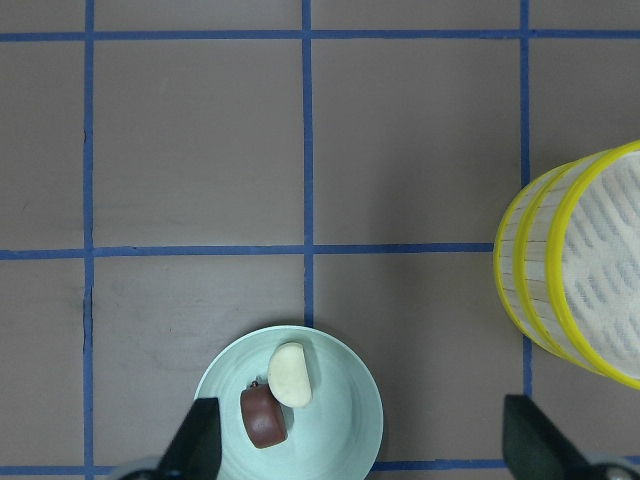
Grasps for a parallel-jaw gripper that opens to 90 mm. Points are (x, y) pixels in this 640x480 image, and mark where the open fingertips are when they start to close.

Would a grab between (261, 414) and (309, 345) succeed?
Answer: No

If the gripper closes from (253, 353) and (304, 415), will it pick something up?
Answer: Yes

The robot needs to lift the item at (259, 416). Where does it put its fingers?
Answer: [[252, 368], [307, 412]]

